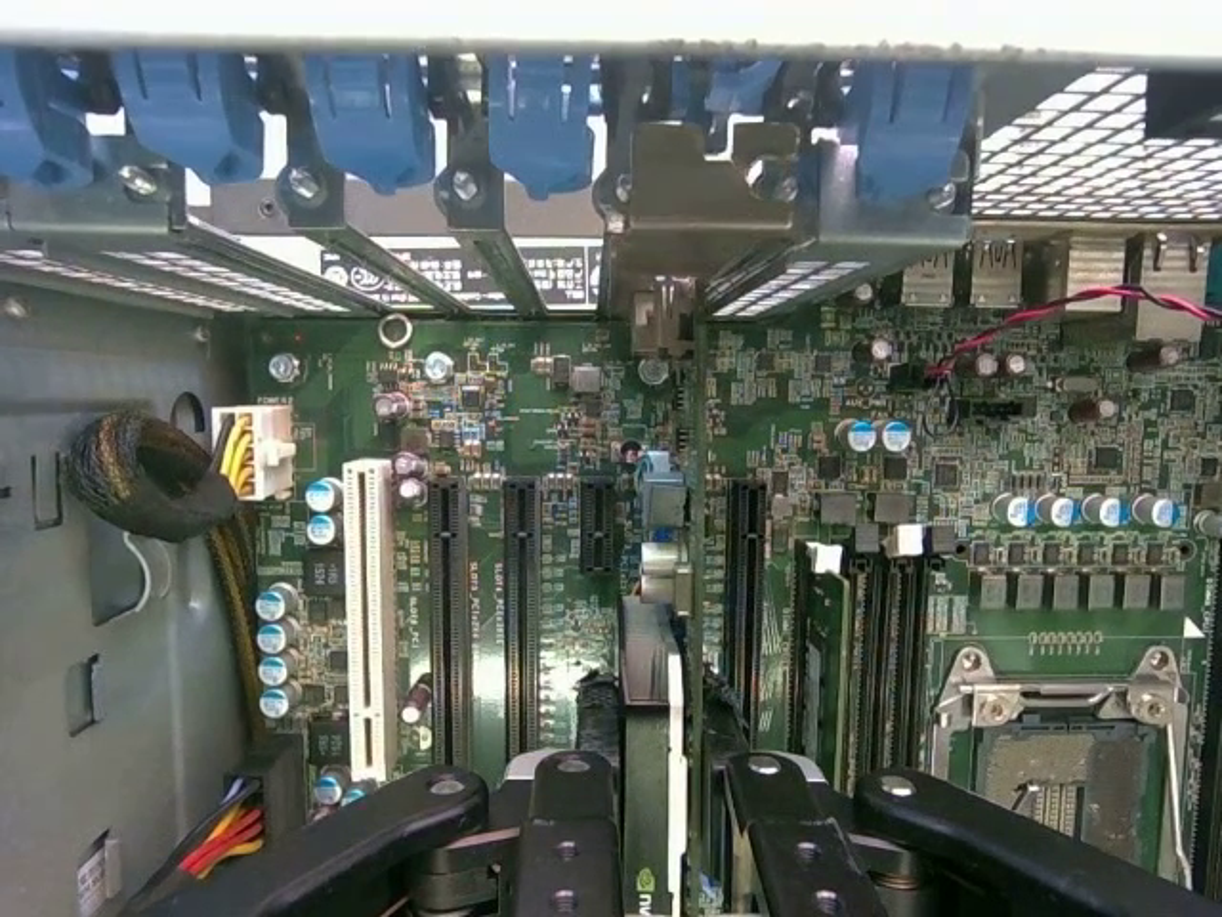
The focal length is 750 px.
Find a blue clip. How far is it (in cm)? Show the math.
Pixel: (543, 113)
Opposite edges: (489, 127), (589, 127)
Apparent span = 589 − 489 = 100 px
Physical span ≈ 1.1 cm
Distance from the camera = focal length × physical span ÷ apparent span = 750 × 1.1 ÷ 100 = 8.3 cm
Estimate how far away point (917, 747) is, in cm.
21.6
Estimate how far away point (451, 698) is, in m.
0.21
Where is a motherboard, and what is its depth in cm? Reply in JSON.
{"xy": [535, 383], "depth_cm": 20.5}
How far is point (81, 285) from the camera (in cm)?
13.6
